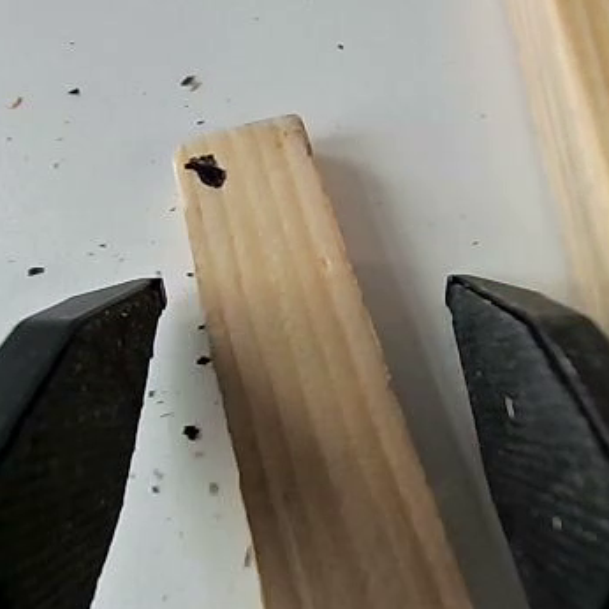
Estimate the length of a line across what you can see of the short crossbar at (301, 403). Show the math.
Physical span: about 2.7 cm
Opposite edges: (229, 429), (387, 373)
Span in pixels = sqrt((387 - 229)^2 + (429 - 373)^2) = 168 px
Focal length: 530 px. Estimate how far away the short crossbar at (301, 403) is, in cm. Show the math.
Distance = focal length * physical span / span in pixels = 530 * 2.7 / 168 = 8.5 cm
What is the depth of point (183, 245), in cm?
10.8
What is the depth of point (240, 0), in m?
0.124
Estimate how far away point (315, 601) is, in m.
0.075
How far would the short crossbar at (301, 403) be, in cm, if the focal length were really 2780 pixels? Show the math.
Distance = focal length * physical span / span in pixels = 2780 * 2.7 / 168 = 44.7 cm
